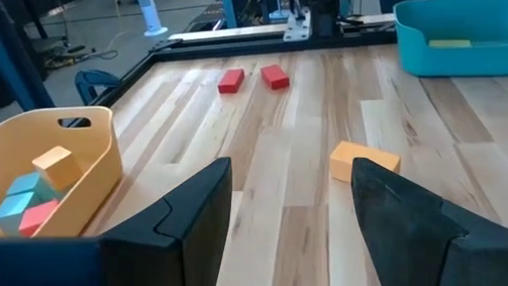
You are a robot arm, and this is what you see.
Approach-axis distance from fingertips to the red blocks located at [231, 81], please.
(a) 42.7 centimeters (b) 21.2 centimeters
a
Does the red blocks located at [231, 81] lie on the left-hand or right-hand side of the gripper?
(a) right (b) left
b
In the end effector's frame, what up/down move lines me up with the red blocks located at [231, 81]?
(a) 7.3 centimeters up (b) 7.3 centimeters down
b
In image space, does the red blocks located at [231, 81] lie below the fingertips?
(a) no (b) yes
a
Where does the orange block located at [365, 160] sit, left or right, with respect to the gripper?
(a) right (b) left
a
